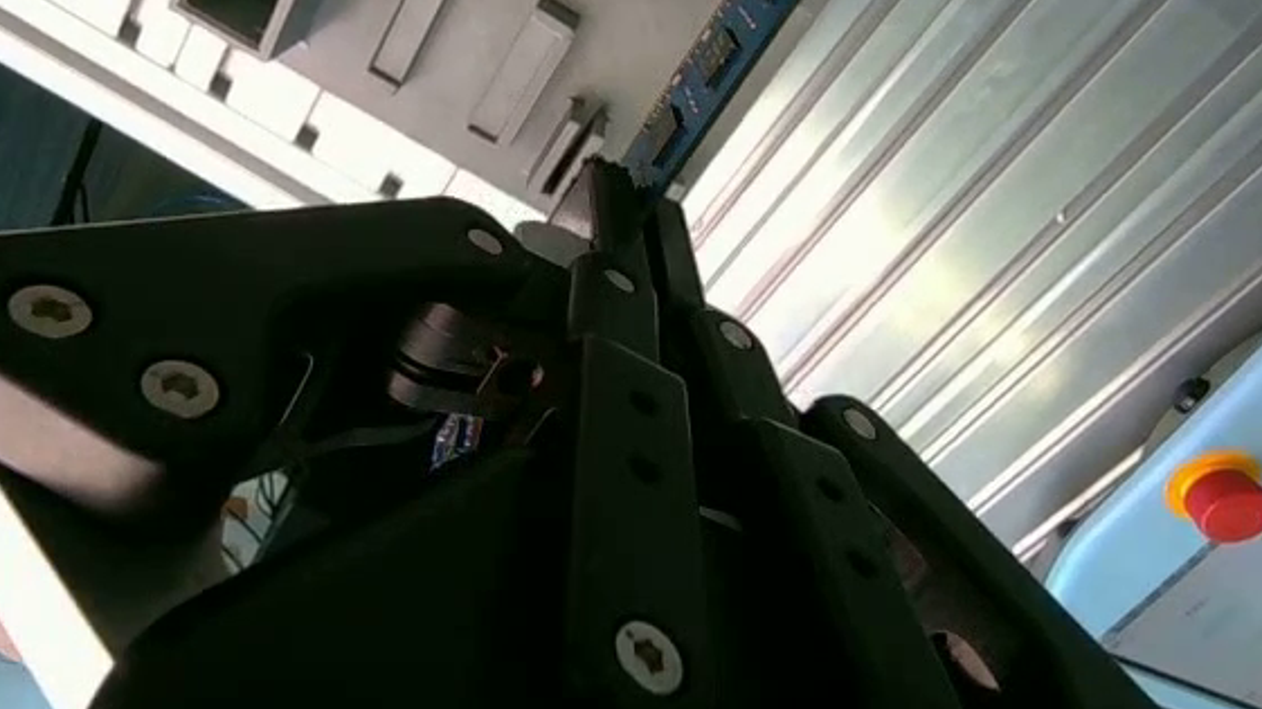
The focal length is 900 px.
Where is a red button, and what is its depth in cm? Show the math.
Location: (1224, 503)
Edge pixels: (1202, 532), (1253, 481)
Apparent size = sqrt((1253 - 1202)^2 + (532 - 481)^2) = 72 px
Actual size ≈ 2.7 cm
Depth = focal length * actual size / apparent size = 900 * 2.7 / 72 = 33.8 cm
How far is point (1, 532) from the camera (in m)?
0.074
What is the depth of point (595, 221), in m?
0.148
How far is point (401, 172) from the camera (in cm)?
37.3
